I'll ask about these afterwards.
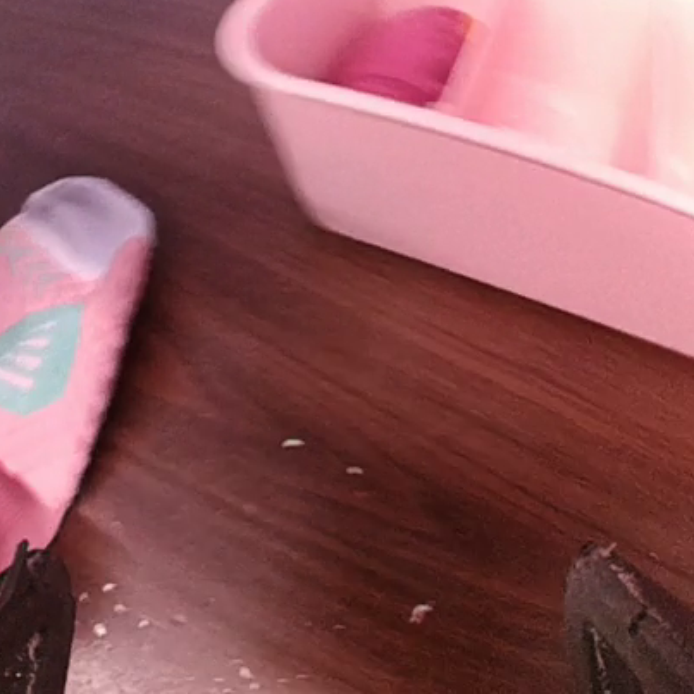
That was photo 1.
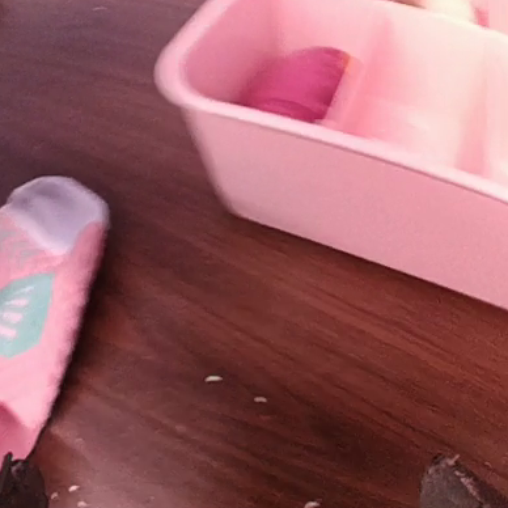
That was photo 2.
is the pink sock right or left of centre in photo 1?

Left.

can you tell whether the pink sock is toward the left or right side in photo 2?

Left.

